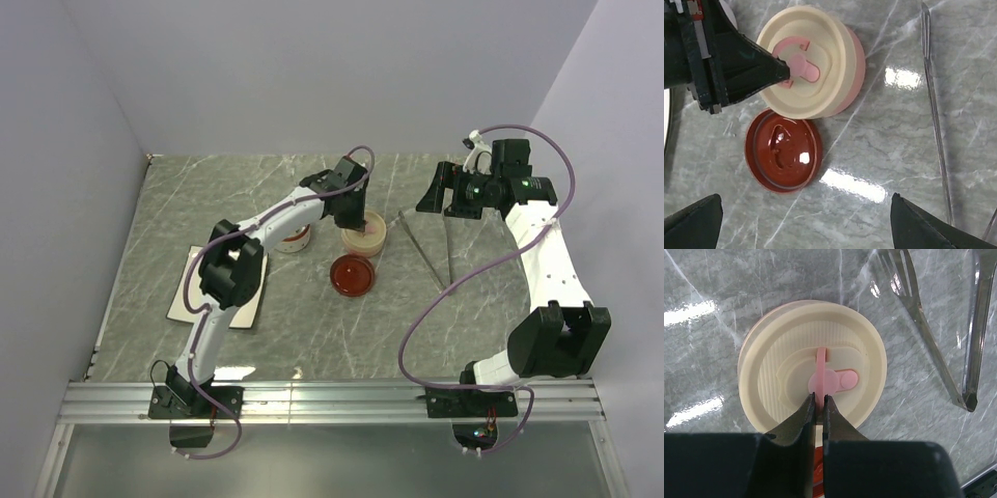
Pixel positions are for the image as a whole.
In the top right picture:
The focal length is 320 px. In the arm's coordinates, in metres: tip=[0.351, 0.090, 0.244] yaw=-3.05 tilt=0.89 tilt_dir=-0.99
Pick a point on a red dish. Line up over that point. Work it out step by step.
Red dish: pixel (785, 149)
Spot straight below the gripper: (915, 158)
Gap right in the image ≈ -0.167 m
Gap up in the image ≈ 0.003 m
Image right, in the arm's axes = (cos(yaw), sin(yaw)) = (cos(-3.05), sin(-3.05)) = (-0.996, -0.091)
Image up, in the arm's axes = (-sin(yaw), cos(yaw)) = (0.091, -0.996)
Move = gap right × image right + gap up × image up = -0.167 × (-0.996, -0.091) + 0.003 × (0.091, -0.996) = (0.167, 0.012) m
Target = tip + move = (0.351, 0.090) + (0.167, 0.012) = (0.518, 0.102) m
Distance to move = √(0.167² + 0.012²) = 0.167 m
Already lined up (within 0.02 m)? 0.167 ≥ 0.02, so no
